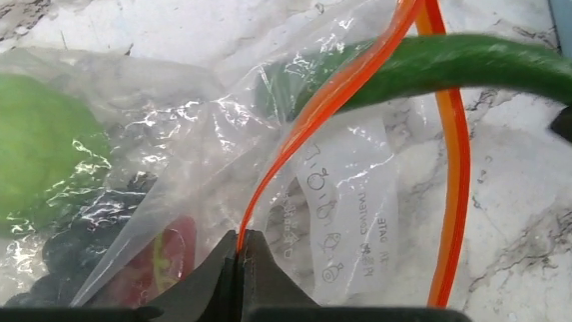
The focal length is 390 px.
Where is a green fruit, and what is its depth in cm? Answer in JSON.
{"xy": [23, 149], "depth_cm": 19.4}
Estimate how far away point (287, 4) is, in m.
0.266
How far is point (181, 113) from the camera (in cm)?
23.5
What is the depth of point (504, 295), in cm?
27.5
